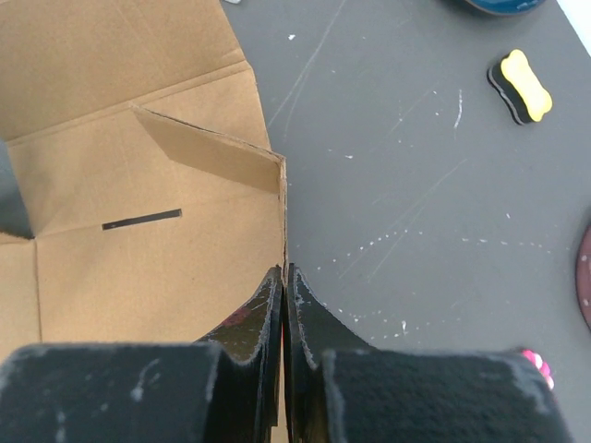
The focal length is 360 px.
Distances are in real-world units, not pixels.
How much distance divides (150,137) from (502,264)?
347 mm

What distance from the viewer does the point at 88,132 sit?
0.755ft

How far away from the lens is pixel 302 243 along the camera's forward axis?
0.988 ft

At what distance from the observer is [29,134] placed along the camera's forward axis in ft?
0.78

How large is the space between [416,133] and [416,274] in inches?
5.23

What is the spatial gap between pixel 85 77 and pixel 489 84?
1.206 feet

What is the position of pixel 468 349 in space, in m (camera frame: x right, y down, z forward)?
(0.168, 0.121, 0.348)

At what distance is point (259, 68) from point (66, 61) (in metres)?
0.14

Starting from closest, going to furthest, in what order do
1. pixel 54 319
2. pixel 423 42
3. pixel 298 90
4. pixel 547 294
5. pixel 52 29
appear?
pixel 52 29
pixel 54 319
pixel 298 90
pixel 423 42
pixel 547 294

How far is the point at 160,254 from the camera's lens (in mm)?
214

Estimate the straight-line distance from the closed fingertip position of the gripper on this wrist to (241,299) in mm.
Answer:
52

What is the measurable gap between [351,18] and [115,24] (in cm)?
22.1

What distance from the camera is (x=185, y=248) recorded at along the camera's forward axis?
0.21 meters

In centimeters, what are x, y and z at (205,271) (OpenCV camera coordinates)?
(-5.0, 2.6, 20.1)

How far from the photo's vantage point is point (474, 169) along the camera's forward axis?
360mm

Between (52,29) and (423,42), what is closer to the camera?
(52,29)

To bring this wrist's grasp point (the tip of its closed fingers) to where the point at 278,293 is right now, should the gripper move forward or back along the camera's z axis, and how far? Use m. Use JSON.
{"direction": "back", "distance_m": 0.036}

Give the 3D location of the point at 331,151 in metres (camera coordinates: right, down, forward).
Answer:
(0.032, -0.063, 0.313)

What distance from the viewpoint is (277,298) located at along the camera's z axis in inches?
4.24

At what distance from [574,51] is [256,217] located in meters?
0.45

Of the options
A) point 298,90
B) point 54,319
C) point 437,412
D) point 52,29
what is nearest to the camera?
point 437,412

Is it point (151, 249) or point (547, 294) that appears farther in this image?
point (547, 294)

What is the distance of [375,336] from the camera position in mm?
318

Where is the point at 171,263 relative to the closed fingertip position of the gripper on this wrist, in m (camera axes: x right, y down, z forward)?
(-0.069, 0.002, 0.061)

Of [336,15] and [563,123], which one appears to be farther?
[563,123]

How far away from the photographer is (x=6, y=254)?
23.8 cm

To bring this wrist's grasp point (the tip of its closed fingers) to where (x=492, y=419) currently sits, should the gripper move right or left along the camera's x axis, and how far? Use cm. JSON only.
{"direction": "right", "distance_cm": 2.0}
